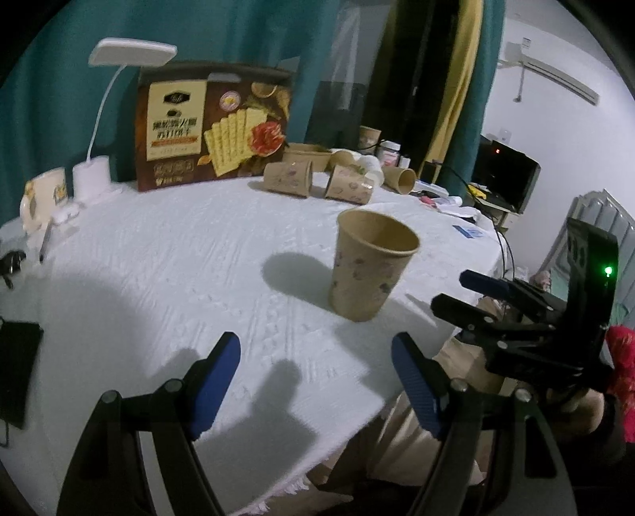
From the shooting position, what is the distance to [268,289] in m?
0.240

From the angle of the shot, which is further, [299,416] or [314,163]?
[314,163]

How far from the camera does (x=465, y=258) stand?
15.39 inches

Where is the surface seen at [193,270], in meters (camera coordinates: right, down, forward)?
(-0.129, -0.001, 0.238)

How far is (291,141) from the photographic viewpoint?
64.0 cm

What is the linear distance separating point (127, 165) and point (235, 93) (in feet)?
1.006

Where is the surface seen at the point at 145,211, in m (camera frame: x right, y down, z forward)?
(-0.274, -0.096, 0.319)

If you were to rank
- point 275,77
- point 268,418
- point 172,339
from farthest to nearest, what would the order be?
point 275,77
point 172,339
point 268,418

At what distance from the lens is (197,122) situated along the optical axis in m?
0.364

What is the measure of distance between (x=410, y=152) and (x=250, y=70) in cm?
105.2

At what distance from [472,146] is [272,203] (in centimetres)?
111.8

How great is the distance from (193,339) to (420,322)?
0.220m

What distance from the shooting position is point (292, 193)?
451mm

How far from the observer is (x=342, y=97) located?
1.257 meters

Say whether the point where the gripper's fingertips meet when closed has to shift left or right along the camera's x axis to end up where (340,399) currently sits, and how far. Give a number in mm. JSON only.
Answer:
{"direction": "right", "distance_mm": 19}

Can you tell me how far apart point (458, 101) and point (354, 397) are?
4.307 feet

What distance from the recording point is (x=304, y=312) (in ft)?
0.734

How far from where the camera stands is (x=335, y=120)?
1.336 metres

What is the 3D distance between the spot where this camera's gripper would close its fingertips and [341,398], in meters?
0.069

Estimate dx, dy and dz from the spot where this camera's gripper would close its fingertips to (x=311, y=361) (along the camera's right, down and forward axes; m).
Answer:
(-0.002, 0.036, 0.052)

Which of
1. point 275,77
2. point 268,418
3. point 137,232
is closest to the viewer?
point 268,418

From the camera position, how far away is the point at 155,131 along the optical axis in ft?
1.063

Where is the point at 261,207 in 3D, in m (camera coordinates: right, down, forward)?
(-0.088, -0.105, 0.392)

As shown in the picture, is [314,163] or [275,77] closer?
[275,77]

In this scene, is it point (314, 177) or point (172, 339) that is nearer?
point (172, 339)

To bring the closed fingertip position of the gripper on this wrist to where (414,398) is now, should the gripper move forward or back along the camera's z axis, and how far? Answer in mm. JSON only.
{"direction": "back", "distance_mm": 47}

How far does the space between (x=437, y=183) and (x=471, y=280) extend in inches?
44.84
